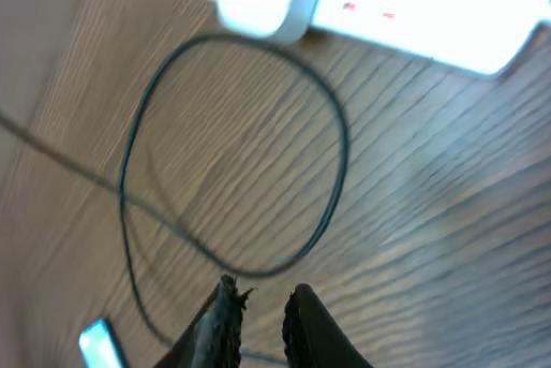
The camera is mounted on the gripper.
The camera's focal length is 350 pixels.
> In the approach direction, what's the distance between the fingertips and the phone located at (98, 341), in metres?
0.208 m
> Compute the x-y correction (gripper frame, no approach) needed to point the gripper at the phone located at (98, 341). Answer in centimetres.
Left 20.3 cm and down 27.1 cm
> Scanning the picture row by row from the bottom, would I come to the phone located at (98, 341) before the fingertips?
Yes
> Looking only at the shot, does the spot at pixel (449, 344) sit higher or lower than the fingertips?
Lower
